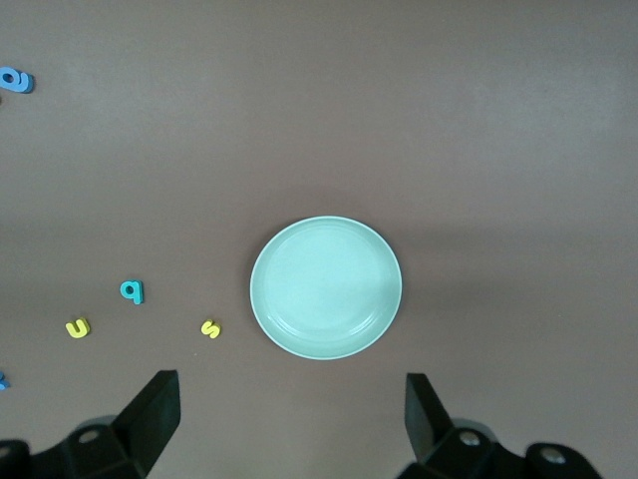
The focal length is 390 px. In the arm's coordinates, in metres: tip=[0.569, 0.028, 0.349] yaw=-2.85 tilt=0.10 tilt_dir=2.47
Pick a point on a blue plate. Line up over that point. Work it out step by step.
Blue plate: at (326, 276)
Spot straight below the gripper: (294, 234)
Gap right in the image ≈ 0.041 m
Gap up in the image ≈ -0.060 m
Image right, in the arm's axes = (cos(yaw), sin(yaw)) = (cos(-2.85), sin(-2.85)) = (-0.958, -0.287)
Image up, in the arm's axes = (-sin(yaw), cos(yaw)) = (0.287, -0.958)
Move = gap right × image right + gap up × image up = 0.041 × (-0.958, -0.287) + (-0.060) × (0.287, -0.958) = (-0.056, 0.046) m
Goal = tip + move = (0.569, 0.028) + (-0.056, 0.046) = (0.513, 0.074) m
Length of the move = √((-0.056)² + 0.046²) = 0.072 m
Lined up before the move (within 0.02 m)? 0.072 ≥ 0.02, so no
